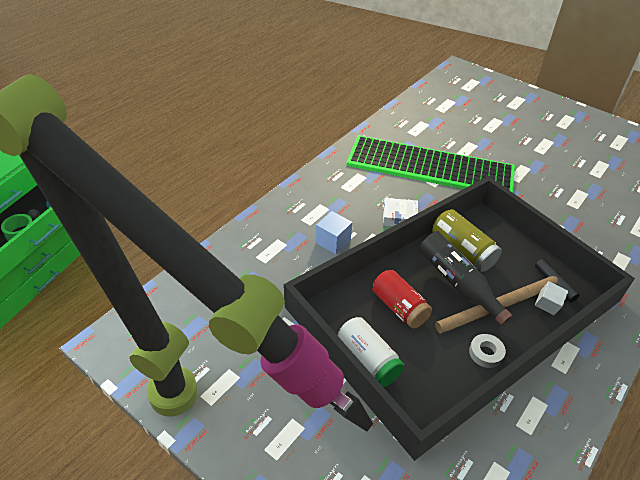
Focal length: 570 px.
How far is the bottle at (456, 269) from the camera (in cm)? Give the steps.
Real span ≈ 23.1 cm
Edge pixels: (426, 238), (507, 320)
Span in the image = √((507 - 426)² + (320 - 238)²) = 115 px
Depth = focal length × real span / span in the image = 570 × 23.1 / 115 = 114.5 cm
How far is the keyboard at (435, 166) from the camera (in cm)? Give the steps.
Real span ≈ 42.9 cm
Edge pixels: (351, 151), (513, 181)
Span in the image = √((513 - 351)² + (181 - 151)²) = 165 px
Depth = focal length × real span / span in the image = 570 × 42.9 / 165 = 148.2 cm
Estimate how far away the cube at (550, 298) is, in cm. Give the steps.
Real span ≈ 5.7 cm
Edge pixels: (545, 310), (557, 285)
Span in the image = √((557 - 545)² + (310 - 285)²) = 28 px
Depth = focal length × real span / span in the image = 570 × 5.7 / 28 = 116.0 cm
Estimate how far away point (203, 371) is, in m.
1.076
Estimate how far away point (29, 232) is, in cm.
180.6
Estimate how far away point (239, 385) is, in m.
1.057
